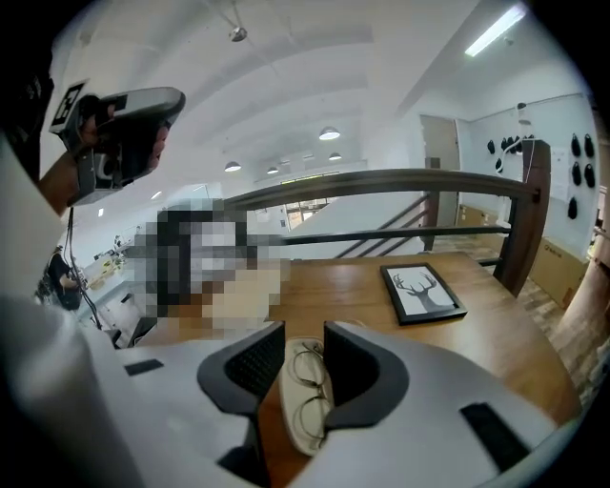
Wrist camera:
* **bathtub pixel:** not in frame
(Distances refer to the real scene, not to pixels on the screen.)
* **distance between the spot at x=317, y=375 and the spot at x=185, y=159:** 5916mm
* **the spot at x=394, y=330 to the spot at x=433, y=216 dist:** 2099mm
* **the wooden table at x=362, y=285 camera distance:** 350mm
